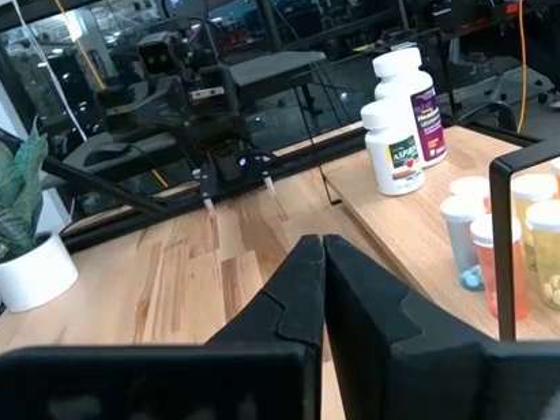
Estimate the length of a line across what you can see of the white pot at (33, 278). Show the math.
Physical size ≈ 7.0 cm
Edges: (23, 255), (46, 301)
Size in the image = √((46 - 23)² + (301 - 255)²) = 51 px
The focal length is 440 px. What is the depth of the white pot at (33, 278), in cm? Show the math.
Distance from the camera = focal length · physical size / size in the image = 440 · 7.0 / 51 = 60.4 cm
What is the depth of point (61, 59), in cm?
334.6
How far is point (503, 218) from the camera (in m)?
0.164
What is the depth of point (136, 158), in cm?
107.2
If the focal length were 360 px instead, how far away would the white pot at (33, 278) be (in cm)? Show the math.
Distance from the camera = focal length · physical size / size in the image = 360 · 7.0 / 51 = 49.4 cm
